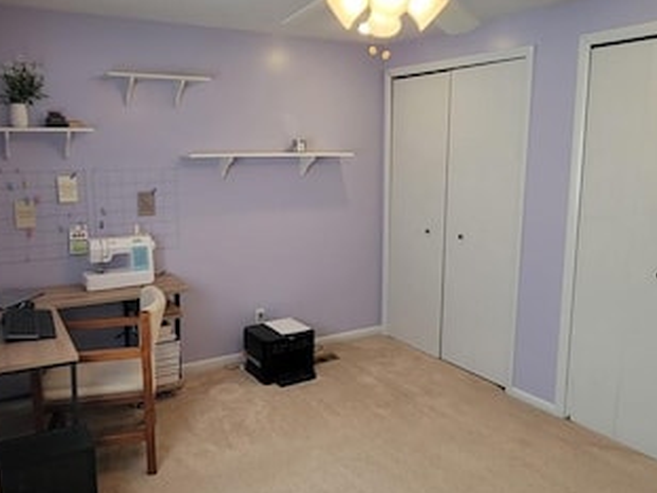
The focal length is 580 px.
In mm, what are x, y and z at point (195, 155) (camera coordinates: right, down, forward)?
(-831, -565, 3581)

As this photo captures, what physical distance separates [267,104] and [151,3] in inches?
42.4

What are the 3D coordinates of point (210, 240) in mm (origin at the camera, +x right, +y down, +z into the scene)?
(-783, -42, 3795)

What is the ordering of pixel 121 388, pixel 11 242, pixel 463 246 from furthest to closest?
pixel 463 246
pixel 11 242
pixel 121 388

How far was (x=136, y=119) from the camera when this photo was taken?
343 centimetres

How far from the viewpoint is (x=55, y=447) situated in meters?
2.09

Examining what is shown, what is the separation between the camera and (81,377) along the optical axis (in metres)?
2.67

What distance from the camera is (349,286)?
446cm

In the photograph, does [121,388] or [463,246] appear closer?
[121,388]

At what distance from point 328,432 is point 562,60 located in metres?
2.31

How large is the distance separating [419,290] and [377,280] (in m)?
0.42

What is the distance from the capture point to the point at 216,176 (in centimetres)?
375

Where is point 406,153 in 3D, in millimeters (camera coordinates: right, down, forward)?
(558, -670, 4209)

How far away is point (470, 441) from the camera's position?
3.01 m

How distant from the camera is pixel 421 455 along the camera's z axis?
9.39 feet

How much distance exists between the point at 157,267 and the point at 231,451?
1325mm

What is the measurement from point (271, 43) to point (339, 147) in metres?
0.86

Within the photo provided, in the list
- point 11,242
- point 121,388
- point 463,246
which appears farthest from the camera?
point 463,246

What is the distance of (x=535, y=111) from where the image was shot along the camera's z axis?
128 inches

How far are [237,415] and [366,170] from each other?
2.06 m

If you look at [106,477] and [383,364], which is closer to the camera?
[106,477]

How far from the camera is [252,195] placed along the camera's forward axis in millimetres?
3920

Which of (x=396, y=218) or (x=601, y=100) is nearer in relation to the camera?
(x=601, y=100)
